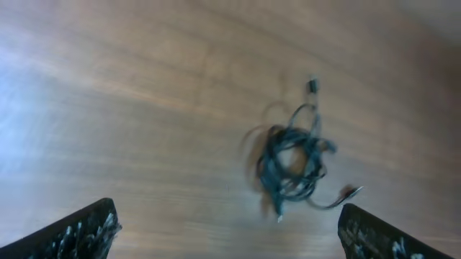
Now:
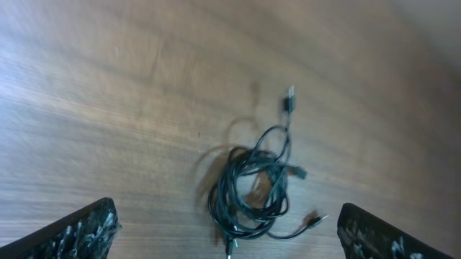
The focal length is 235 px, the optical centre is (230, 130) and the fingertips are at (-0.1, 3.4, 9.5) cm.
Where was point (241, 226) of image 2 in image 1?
[286, 191]
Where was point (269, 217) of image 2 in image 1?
[311, 181]
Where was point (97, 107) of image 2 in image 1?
[165, 97]
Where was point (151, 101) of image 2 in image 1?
[204, 91]
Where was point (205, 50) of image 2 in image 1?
[241, 50]
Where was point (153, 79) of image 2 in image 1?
[203, 75]
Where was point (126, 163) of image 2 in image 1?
[188, 140]
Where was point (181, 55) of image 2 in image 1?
[223, 55]
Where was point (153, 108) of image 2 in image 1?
[205, 97]
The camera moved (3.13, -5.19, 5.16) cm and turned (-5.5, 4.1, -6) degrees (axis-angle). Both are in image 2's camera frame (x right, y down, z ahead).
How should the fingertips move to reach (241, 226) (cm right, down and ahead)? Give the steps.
Match in image 1: (286, 191)
Lens distortion: small
Corrected for the turn = (286, 191) rotated by (5.5, -4.1, 6) degrees = (262, 171)
Parallax in y = 171 − 226 = -55 px
Pixels from centre = 171 − 130 = 41 px
Depth = (focal length × move down − pixels from centre × move ahead) / parallax = (235 × (-5.19) − 41 × 5.16) / (-55) = (-1219.65 − 211.56) / (-55) = -1431.21 / (-55) = 26.0 cm
Right of the camera ≈ 1.2 cm
Down from the camera ≈ 10.8 cm
From the fingertips = (right, down, depth) − fingertips = (1.2, 10.8, 26.0) − (-0.1, 3.4, 9.5) = (1.3, 7.4, 16.5) cm
Is that point where the fingertips would close? no
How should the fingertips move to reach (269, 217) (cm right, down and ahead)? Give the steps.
Match in image 1: (311, 181)
Lens distortion: small
Corrected for the turn = (311, 181) rotated by (5.5, -4.1, 6) degrees = (287, 164)
Parallax in y = 164 − 217 = -53 px
Pixels from centre = 164 − 130 = 34 px
Depth = (focal length × move down − pixels from centre × move ahead) / parallax = (235 × (-5.19) − 34 × 5.16) / (-53) = (-1219.65 − 175.44) / (-53) = -1395.09 / (-53) = 26.3 cm
Right of the camera = (x − centre x) × depth / focal length = (269 − 230) × 26.3 / 235 = 4.4 cm
Down from the camera = (y − centre y) × depth / focal length = (217 − 130) × 26.3 / 235 = 9.7 cm
From the fingertips = (right, down, depth) − fingertips = (4.4, 9.7, 26.3) − (-0.1, 3.4, 9.5) = (4.5, 6.3, 16.8) cm
Is that point where the fingertips would close? no
